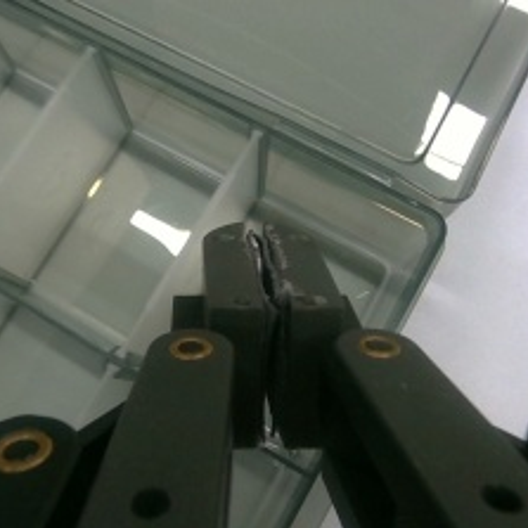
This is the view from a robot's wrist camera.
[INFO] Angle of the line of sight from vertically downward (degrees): 14
